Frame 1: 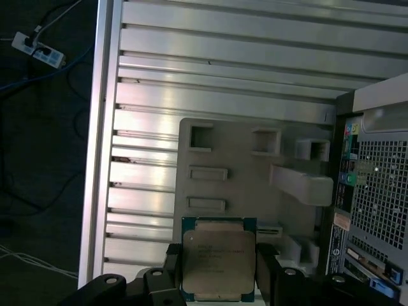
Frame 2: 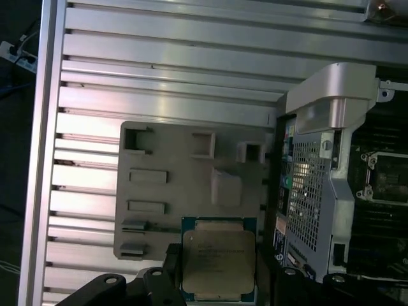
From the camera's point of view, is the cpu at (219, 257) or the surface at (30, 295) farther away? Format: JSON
{"result": "surface at (30, 295)"}
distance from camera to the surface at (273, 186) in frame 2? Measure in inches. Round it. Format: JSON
{"result_in": 15}
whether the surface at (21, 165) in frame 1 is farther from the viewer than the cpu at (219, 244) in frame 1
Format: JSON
{"result": true}
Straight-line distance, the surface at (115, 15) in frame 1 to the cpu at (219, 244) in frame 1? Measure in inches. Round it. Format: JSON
{"result_in": 15}
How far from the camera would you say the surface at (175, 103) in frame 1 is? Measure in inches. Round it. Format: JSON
{"result_in": 15}
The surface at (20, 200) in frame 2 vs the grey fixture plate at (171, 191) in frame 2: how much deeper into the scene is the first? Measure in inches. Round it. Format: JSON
{"result_in": 32}
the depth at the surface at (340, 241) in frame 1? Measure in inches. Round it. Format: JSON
{"result_in": 15}
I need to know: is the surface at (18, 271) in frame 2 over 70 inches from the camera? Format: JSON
{"result": false}
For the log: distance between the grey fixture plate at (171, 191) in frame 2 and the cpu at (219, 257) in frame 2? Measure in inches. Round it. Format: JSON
{"result_in": 9}
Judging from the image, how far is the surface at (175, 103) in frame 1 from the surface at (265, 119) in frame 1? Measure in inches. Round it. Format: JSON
{"result_in": 5}
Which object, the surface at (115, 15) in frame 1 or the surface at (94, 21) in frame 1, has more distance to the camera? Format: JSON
{"result": "surface at (94, 21) in frame 1"}
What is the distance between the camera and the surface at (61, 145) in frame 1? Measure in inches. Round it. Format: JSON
{"result_in": 46}
